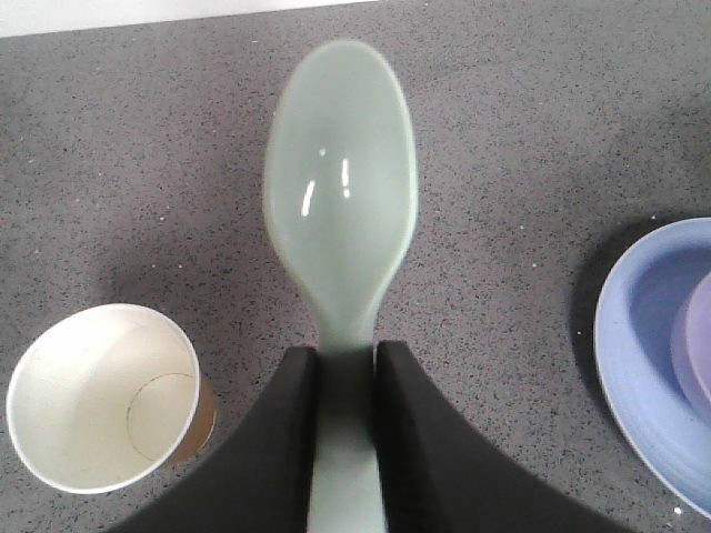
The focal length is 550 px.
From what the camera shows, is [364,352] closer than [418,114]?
Yes

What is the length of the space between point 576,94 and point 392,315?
0.270 metres

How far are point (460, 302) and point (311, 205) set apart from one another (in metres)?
0.317

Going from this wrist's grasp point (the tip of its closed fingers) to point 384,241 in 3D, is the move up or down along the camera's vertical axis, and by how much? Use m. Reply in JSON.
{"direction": "up", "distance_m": 0.030}

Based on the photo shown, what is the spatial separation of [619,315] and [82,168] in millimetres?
439

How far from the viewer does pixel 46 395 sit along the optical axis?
28.2 cm

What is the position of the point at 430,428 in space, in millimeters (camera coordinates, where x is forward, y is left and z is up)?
(83, -13, -28)

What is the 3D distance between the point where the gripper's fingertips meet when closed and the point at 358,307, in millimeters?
16

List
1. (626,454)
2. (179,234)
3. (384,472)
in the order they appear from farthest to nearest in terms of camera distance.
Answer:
(179,234)
(626,454)
(384,472)

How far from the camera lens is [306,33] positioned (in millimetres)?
528

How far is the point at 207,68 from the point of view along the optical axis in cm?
50.9

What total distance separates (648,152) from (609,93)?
6.6 cm

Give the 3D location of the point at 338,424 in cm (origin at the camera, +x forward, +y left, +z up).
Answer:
(11.2, 0.1, -3.7)

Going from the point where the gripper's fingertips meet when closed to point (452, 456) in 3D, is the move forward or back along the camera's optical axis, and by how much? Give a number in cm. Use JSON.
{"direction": "back", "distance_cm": 4.5}

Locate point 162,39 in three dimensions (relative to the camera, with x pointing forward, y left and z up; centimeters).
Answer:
(52.2, 16.8, 19.2)

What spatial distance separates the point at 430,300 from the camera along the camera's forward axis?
1.387ft

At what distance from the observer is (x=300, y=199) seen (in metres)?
0.126

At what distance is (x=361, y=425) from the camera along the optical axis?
0.369 feet

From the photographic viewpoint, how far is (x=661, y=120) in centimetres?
49.2

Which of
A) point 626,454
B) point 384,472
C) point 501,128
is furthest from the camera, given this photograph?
point 501,128

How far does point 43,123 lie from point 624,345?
1.643ft

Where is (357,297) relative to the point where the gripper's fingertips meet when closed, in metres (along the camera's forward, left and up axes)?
(0.002, -0.003, 0.018)

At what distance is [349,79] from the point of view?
131 millimetres

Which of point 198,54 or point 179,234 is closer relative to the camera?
point 179,234

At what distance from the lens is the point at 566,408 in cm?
39.2

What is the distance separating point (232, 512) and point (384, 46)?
1.678 ft

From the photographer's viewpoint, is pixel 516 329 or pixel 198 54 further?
pixel 198 54
